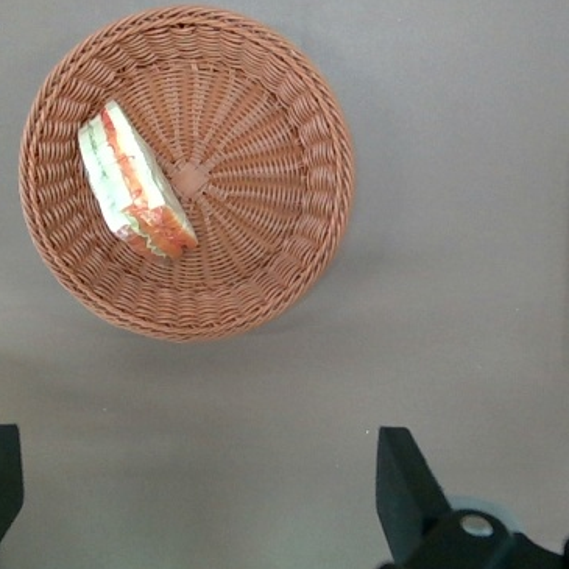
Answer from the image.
Measured side to side, is the basket seen at 236,113 larger than 20 cm?
Answer: yep
What depth does the camera see the basket seen at 236,113 at?
Answer: approx. 56.2 cm
